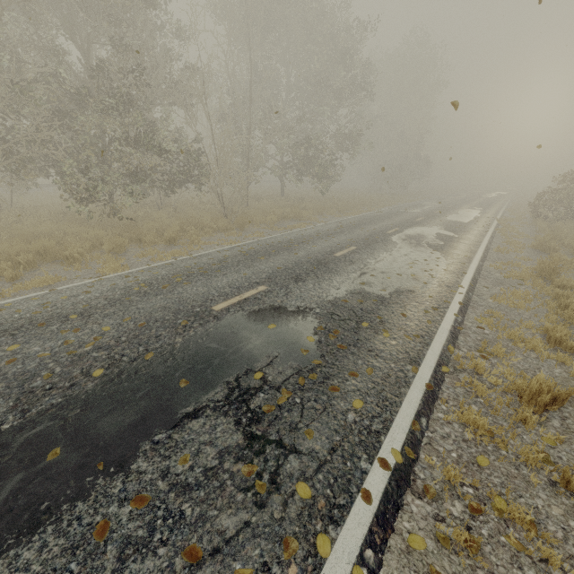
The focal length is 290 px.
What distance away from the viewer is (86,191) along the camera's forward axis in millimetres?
11625

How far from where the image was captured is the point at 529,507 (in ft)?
8.71

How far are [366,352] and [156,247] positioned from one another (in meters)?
8.87

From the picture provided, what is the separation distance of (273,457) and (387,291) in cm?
494

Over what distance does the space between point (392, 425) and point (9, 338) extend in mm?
5623

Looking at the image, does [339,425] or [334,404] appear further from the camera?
[334,404]

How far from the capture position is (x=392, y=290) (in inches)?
268

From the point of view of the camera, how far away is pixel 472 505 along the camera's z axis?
103 inches

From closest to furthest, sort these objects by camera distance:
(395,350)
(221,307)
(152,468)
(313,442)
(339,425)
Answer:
(152,468) → (313,442) → (339,425) → (395,350) → (221,307)

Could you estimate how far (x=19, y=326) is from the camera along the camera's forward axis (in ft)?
15.6

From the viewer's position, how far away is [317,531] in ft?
7.45

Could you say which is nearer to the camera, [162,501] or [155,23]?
[162,501]

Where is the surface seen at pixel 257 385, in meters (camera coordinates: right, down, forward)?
(-0.37, 1.25, 3.66)

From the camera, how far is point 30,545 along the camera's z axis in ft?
6.75

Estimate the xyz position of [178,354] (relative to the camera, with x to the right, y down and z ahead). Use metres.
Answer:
(-1.57, 0.98, 4.14)

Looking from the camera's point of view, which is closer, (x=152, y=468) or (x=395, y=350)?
(x=152, y=468)

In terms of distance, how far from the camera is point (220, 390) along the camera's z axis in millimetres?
3537

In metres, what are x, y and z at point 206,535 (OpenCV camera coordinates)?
(-0.61, 1.89, 2.18)

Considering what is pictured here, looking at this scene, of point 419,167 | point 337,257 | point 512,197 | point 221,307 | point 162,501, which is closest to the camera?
point 162,501

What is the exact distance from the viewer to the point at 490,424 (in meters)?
3.52

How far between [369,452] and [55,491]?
2.83 meters

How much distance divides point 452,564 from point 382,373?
80.7 inches
